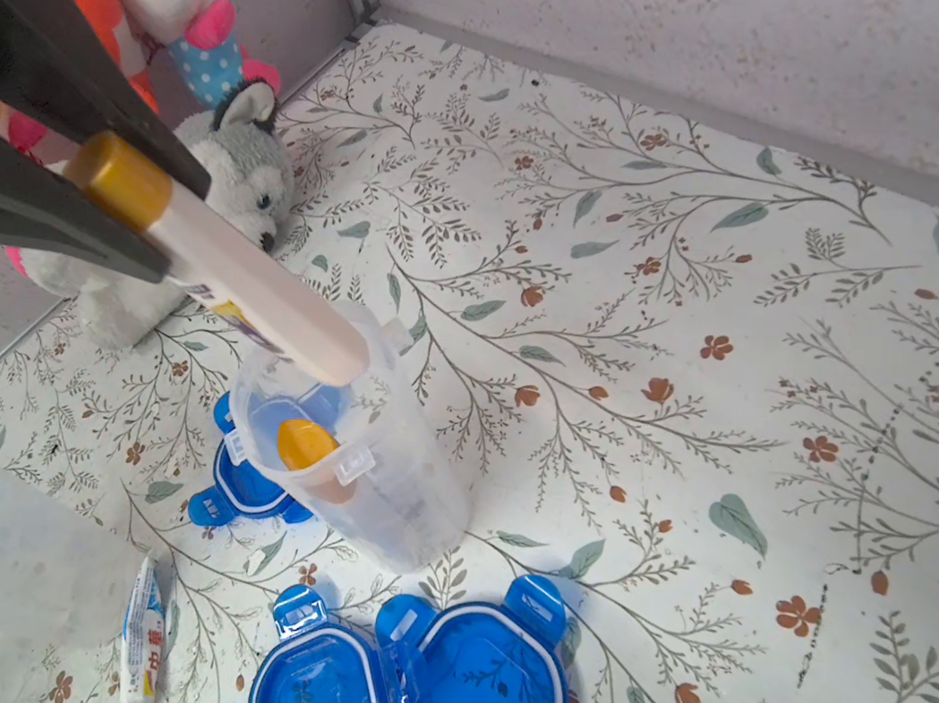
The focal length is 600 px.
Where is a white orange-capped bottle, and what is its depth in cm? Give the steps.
Position in the image: (254, 287)
Endpoints: (194, 294), (242, 235)
Size in the image = sqrt((242 - 194)**2 + (294 - 235)**2) = 76 px
Real size ~ 2.2 cm
Distance = focal length * real size / size in the image = 600 * 2.2 / 76 = 17.4 cm
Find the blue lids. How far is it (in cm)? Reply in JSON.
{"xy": [470, 697], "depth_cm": 30.6}
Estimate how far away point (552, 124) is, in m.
0.484
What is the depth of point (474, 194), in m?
0.480
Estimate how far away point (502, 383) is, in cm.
38.8
